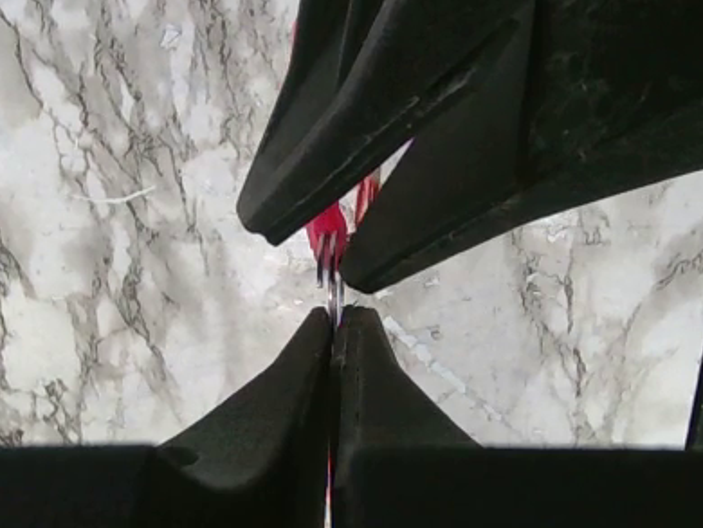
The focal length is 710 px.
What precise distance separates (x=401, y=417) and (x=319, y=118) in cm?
4.8

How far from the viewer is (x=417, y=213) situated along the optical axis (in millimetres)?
122

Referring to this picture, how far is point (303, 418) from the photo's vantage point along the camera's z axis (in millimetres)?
89

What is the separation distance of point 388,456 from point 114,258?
1.149 feet

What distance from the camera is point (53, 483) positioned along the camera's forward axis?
33 millimetres

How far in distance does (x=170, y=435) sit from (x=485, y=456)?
39.2 cm

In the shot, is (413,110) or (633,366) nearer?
(413,110)

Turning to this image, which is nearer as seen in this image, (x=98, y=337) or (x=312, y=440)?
(x=312, y=440)

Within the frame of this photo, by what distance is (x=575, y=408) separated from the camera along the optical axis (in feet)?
1.290

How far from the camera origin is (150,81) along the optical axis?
12.96 inches

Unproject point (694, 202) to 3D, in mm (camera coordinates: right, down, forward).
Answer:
(173, -31, 348)

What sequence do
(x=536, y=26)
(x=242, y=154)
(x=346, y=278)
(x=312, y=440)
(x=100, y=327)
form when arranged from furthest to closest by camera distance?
(x=100, y=327) > (x=242, y=154) > (x=346, y=278) > (x=536, y=26) > (x=312, y=440)

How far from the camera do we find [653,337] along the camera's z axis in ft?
1.236

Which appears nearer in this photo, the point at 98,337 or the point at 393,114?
the point at 393,114

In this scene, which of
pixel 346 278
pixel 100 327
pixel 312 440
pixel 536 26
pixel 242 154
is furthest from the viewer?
pixel 100 327

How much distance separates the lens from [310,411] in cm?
9.3

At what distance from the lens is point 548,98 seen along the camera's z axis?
0.103 metres

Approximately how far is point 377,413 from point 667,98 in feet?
0.175

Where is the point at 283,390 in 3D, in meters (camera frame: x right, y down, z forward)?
(-0.009, 0.017, 0.099)

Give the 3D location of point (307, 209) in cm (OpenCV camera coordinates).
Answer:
(-0.7, -0.9, 11.6)

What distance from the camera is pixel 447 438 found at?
0.080 meters

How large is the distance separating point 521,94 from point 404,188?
1.16 inches

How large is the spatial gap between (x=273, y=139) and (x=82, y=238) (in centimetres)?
26.2
